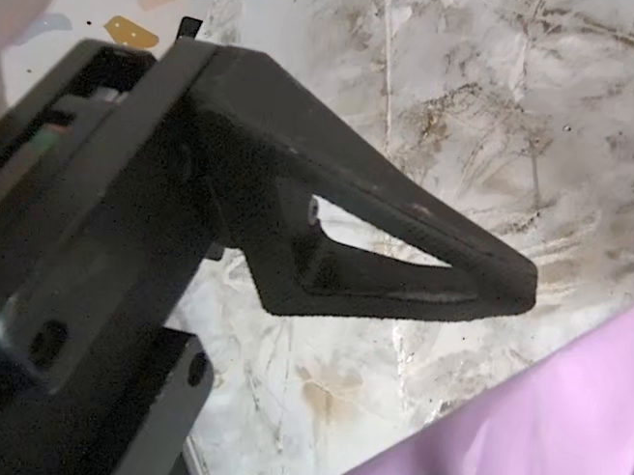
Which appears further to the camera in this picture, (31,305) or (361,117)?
(361,117)

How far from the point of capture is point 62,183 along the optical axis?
13.2cm

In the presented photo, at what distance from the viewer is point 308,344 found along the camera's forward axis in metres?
0.383

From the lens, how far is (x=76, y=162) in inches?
5.33

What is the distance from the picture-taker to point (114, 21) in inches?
26.50

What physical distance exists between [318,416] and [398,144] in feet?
0.467

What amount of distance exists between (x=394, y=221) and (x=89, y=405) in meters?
0.069

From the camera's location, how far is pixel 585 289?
24.0 cm

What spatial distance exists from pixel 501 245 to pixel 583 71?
0.164 m

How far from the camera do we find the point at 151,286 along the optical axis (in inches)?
6.23

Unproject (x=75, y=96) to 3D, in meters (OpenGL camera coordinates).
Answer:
(-0.043, 0.025, -0.149)

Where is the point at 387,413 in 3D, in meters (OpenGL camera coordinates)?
(0.035, -0.080, -0.318)

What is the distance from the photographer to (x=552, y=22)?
0.289 meters

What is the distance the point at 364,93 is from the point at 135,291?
26.9 cm

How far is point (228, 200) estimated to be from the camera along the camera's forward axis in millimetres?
163

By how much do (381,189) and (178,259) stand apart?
2.00 inches

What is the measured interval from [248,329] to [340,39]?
18.0 centimetres

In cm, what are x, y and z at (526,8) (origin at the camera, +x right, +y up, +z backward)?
(10.0, 10.5, -30.5)

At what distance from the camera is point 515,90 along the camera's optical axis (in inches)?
11.72
